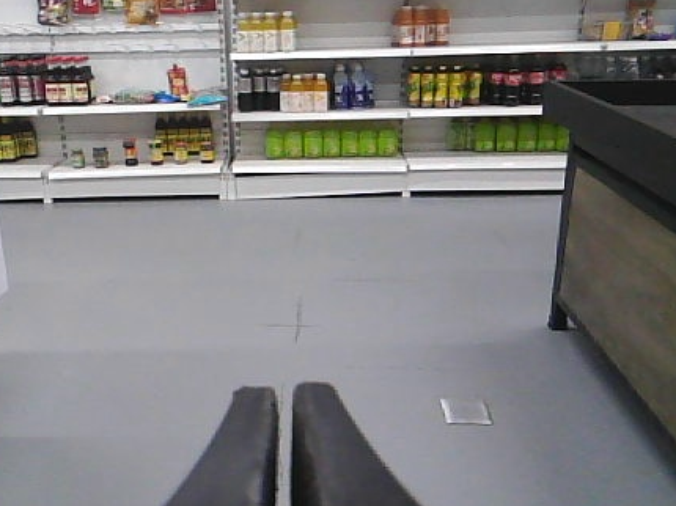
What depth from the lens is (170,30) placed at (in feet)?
13.17

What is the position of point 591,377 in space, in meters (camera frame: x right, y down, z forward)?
(0.682, 0.339, 2.178)

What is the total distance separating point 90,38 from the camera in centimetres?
401.7

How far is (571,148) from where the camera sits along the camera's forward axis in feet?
7.42

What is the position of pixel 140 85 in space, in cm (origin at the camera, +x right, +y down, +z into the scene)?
(-106.1, -90.1, 411.0)

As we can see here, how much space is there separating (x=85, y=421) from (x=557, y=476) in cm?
112.4

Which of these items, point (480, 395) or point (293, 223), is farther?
point (293, 223)

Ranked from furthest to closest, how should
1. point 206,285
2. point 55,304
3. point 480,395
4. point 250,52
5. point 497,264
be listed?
point 250,52
point 497,264
point 206,285
point 55,304
point 480,395

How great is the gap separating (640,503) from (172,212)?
8.475 ft

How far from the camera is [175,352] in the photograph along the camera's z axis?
229.8cm

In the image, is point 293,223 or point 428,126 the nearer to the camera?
point 293,223

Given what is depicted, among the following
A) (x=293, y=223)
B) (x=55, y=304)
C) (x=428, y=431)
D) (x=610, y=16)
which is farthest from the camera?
(x=610, y=16)

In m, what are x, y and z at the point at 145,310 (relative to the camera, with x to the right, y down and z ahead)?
(-0.656, 0.196, 2.606)

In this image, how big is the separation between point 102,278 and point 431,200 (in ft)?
5.71

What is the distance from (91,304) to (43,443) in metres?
0.88

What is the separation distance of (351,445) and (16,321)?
8.710 feet

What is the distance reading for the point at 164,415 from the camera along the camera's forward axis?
6.427 ft

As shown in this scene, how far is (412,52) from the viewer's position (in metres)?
3.84

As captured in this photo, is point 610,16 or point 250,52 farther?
point 610,16

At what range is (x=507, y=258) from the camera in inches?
122.13

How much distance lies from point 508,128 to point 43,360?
2718 millimetres

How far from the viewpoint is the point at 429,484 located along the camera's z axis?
5.610ft

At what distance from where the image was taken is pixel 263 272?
2951 millimetres
